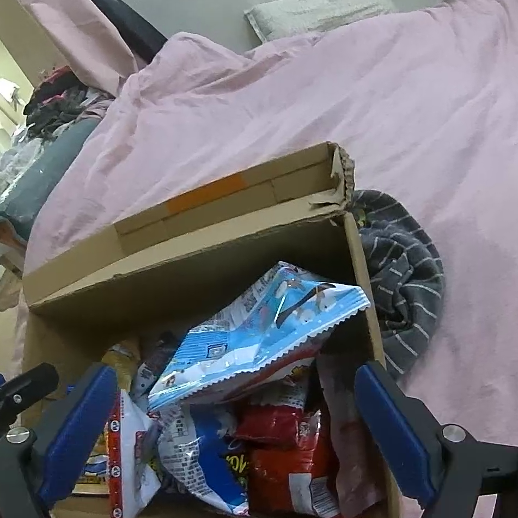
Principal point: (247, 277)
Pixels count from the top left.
Input: Relative to the camera, where is the blue packet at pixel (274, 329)? Axes are x right, y down, z forward; units are cm.
Output: (1.9, 2.6, 15.6)
